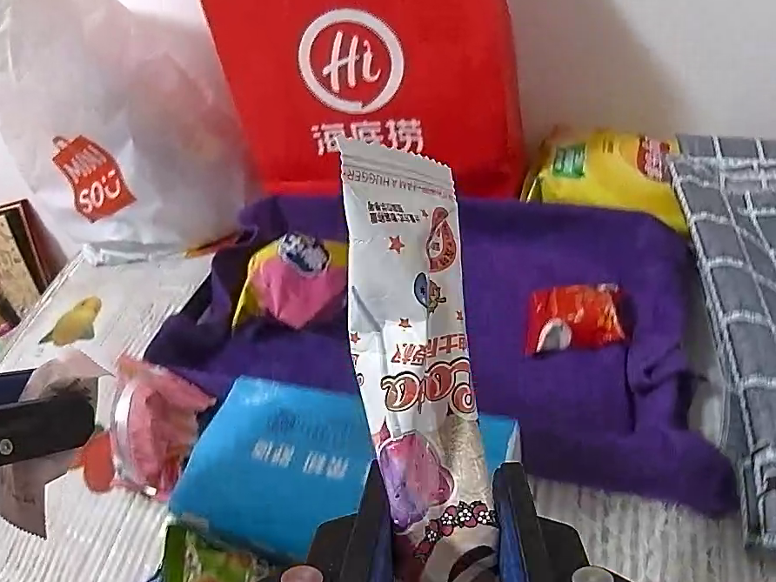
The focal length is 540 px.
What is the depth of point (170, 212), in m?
0.44
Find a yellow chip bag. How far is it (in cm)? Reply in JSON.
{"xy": [617, 171], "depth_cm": 40.1}
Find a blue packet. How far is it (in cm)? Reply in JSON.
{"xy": [284, 458], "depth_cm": 23.2}
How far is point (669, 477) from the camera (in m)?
0.24
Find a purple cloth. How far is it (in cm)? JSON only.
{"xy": [636, 446], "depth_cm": 24.3}
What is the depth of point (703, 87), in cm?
41.0
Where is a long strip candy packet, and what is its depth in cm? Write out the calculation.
Location: (409, 344)
Endpoints: (366, 417), (475, 404)
Apparent size = sqrt((475 - 366)^2 + (417 - 404)^2) = 110 px
Actual size ≈ 2.1 cm
Distance from the camera = focal length * actual size / apparent size = 540 * 2.1 / 110 = 10.3 cm
